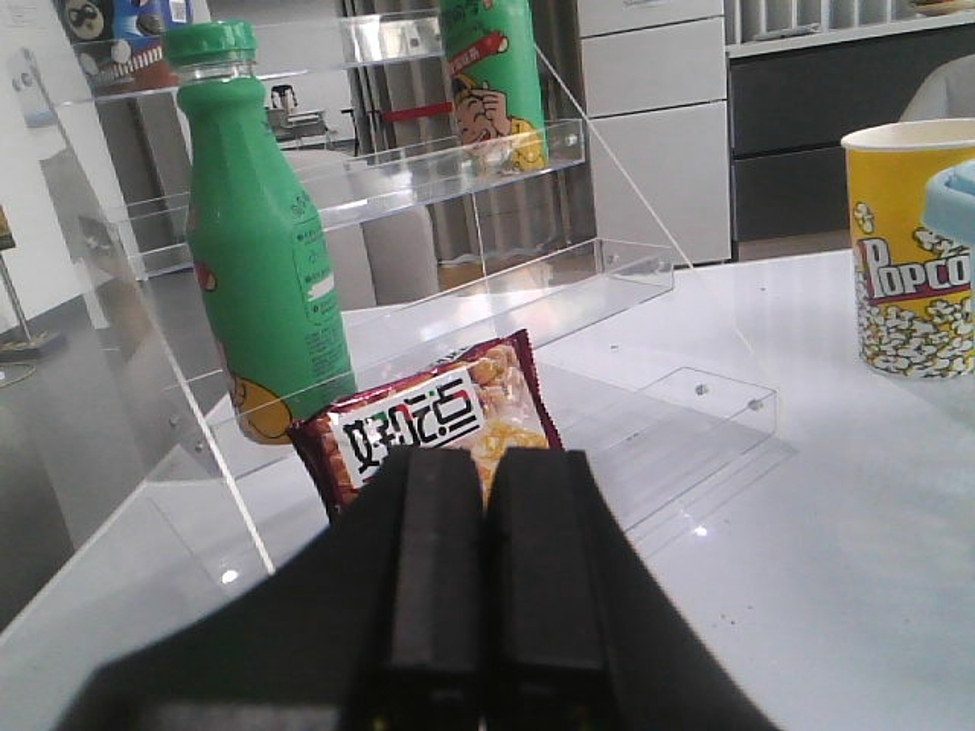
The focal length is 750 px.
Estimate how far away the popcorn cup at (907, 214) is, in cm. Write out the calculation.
Physical span ≈ 19.7 cm
Endpoints: (907, 122), (907, 375)
Span in the image = 375 - 122 = 253 px
Distance = focal length × physical span / span in the image = 750 × 19.7 / 253 = 58.4 cm
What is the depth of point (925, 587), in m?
0.367
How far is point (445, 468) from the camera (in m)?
0.108
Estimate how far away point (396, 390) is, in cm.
37.2
